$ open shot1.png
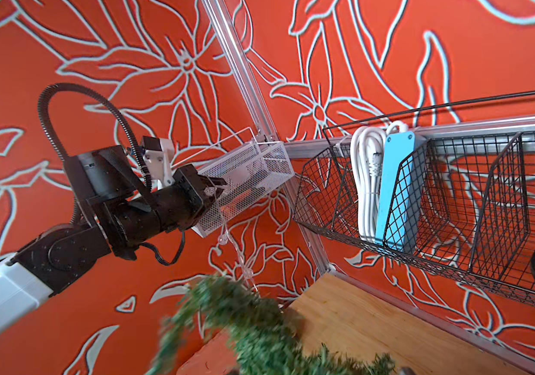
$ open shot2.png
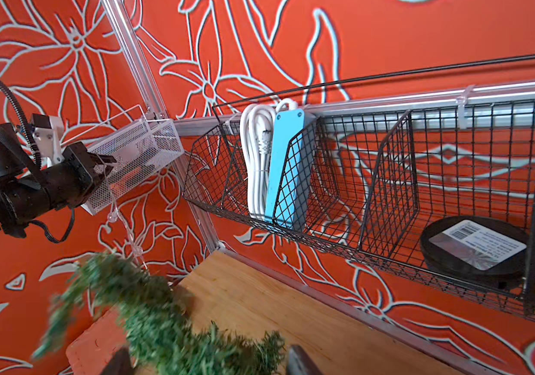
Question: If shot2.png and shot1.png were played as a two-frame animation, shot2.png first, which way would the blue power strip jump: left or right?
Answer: Right.

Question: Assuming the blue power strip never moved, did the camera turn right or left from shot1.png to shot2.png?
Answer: Right.

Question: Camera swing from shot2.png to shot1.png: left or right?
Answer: Left.

